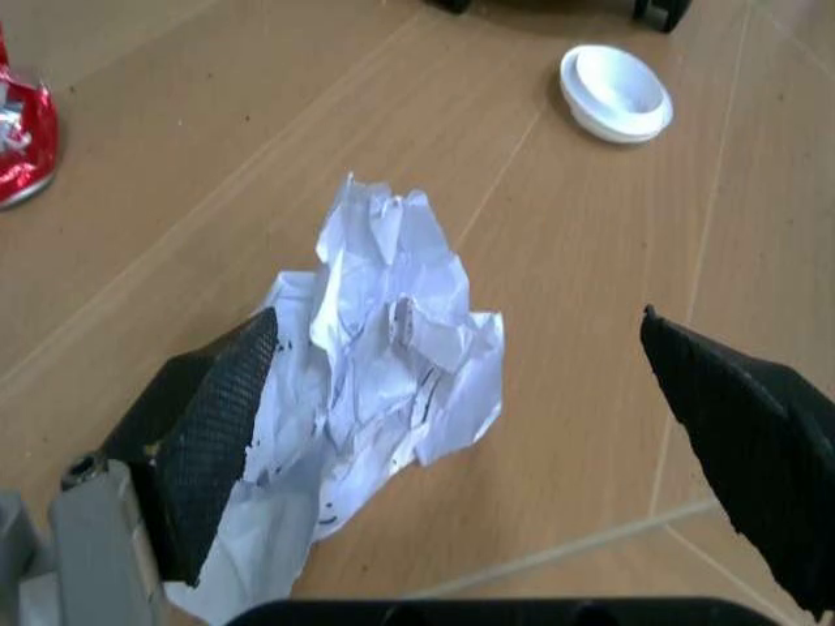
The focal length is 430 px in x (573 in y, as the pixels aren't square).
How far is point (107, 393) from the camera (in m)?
0.211
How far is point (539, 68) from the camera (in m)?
0.387
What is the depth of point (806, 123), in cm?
41.0
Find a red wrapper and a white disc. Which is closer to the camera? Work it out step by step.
Red wrapper: pixel (20, 144), depth ≈ 24.5 cm
White disc: pixel (615, 95), depth ≈ 36.0 cm
Compare the depths: 24.5 < 36.0
Answer: red wrapper
